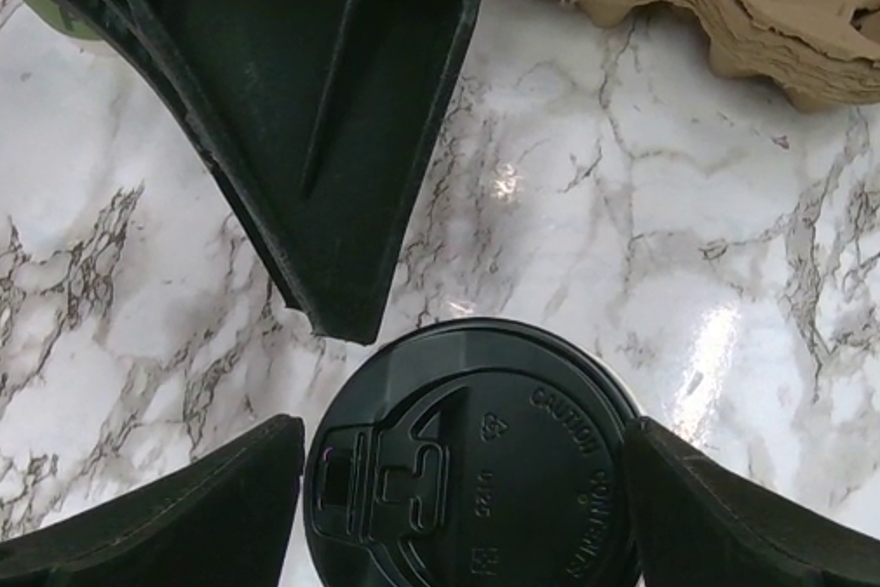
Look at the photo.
Say whether the black lid located at column 469, row 514 is less than 0.01 m from the pincer tips.
=> Nope.
